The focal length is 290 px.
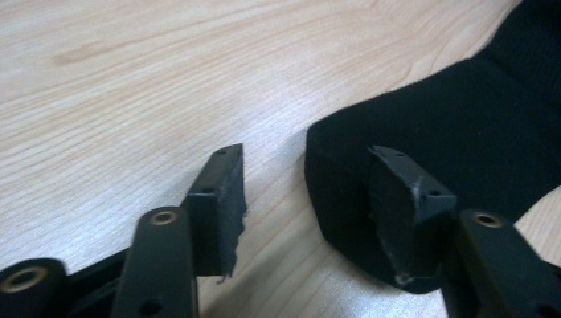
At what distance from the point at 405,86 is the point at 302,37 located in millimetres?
63

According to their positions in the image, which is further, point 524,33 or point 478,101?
point 524,33

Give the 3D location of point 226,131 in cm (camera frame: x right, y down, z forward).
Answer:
(-2.3, -1.2, 12.5)

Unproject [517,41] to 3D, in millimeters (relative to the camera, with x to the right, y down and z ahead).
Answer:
(153, -76, 183)

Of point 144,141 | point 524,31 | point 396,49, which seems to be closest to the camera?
point 144,141

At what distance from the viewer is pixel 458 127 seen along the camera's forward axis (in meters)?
0.144

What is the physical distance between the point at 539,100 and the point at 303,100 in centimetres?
13.4

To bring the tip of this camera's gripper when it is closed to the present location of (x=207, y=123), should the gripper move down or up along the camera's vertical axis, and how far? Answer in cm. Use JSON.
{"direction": "up", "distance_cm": 2.3}

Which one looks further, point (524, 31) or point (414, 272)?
point (524, 31)

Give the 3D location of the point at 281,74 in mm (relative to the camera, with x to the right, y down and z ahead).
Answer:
(0, -43, 145)

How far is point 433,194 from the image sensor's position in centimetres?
7.1

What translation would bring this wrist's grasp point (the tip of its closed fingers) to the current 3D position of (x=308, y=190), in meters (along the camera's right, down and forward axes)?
(0.001, 0.004, -0.003)

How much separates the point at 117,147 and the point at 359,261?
0.102 metres

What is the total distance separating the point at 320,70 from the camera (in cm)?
15.1

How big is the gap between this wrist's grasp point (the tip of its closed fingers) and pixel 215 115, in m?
0.049

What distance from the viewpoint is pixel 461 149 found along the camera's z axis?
0.452ft

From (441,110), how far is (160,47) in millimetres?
145

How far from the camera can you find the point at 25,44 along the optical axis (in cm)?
12.7

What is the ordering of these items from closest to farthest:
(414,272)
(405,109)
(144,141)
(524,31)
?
(414,272)
(144,141)
(405,109)
(524,31)

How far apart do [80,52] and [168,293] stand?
0.431 feet

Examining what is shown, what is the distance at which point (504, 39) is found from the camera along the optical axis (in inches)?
7.37

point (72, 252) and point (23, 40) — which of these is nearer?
point (72, 252)

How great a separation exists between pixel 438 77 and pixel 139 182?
0.163 meters

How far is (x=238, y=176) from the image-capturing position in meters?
0.089

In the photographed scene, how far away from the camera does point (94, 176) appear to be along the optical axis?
107 mm

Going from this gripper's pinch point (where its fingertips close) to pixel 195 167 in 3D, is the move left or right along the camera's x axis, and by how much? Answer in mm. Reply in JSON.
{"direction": "left", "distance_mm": 44}

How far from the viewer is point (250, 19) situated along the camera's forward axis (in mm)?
160
